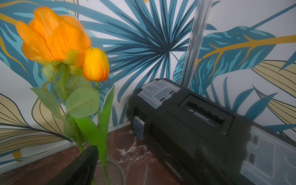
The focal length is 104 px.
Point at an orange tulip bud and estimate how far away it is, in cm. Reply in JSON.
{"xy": [96, 63], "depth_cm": 14.2}
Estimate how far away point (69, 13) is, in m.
0.24
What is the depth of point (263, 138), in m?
0.22
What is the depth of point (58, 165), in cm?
34.6
